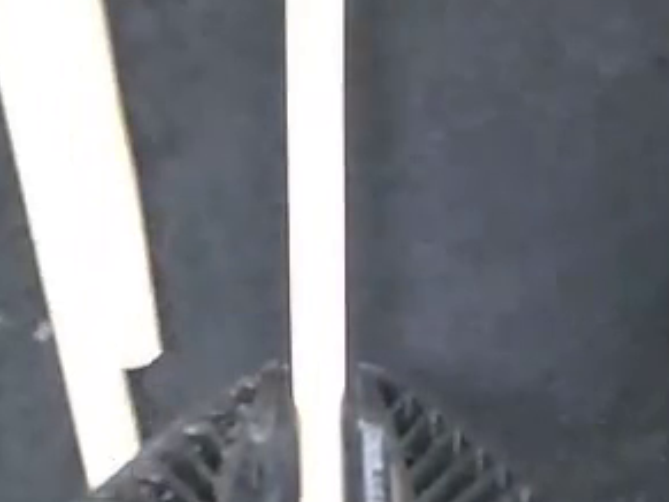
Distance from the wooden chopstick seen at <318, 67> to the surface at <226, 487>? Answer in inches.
1.9 in
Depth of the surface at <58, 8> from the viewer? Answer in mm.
117 mm
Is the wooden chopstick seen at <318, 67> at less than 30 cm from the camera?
yes
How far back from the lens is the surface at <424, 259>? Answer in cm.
13.3 cm
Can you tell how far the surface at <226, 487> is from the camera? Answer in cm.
10.6 cm
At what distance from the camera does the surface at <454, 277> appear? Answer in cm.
13.5 cm
